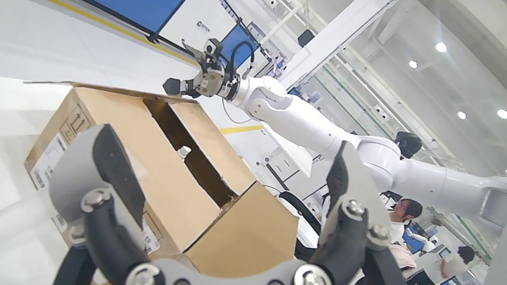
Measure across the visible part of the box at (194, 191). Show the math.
Physical span ≈ 40.3 cm
Edge pixels: (58, 108), (293, 253)
Span in pixels = √((293 - 58)² + (253 - 108)²) = 276 px
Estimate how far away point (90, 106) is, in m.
0.27
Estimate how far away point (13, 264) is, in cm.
24.0
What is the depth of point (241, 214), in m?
0.35
